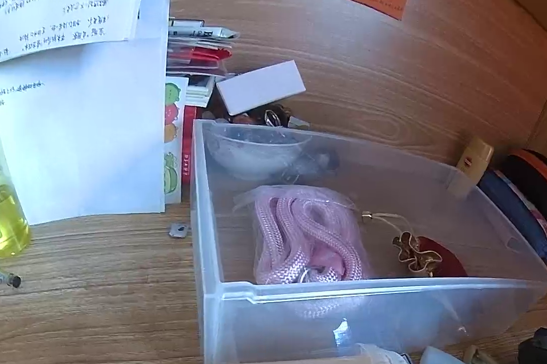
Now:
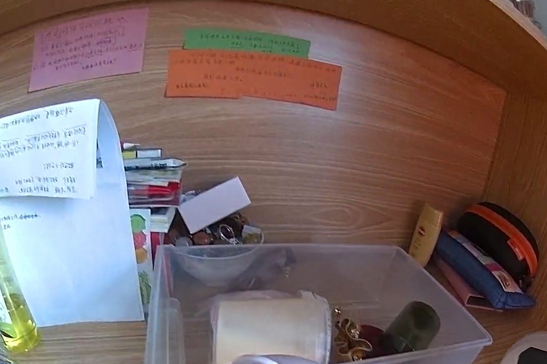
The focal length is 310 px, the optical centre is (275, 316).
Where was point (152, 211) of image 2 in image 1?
[190, 80]
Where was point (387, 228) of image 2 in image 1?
[431, 151]
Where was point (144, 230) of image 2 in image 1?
[177, 102]
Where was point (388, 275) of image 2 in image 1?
[442, 196]
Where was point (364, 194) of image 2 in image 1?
[415, 111]
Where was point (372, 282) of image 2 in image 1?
[425, 200]
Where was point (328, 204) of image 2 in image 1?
[378, 113]
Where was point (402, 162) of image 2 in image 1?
[458, 89]
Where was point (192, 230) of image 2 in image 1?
[233, 112]
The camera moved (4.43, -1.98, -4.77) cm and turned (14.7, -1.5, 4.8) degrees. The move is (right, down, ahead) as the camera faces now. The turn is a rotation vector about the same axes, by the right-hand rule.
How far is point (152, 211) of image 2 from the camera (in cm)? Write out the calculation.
In image 1: (190, 80)
Lens distortion: too large to triangulate
Depth by eye: about 26.1 cm
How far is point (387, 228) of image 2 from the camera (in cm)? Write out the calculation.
In image 1: (431, 151)
Lens distortion: too large to triangulate
Depth by eye: about 45.4 cm
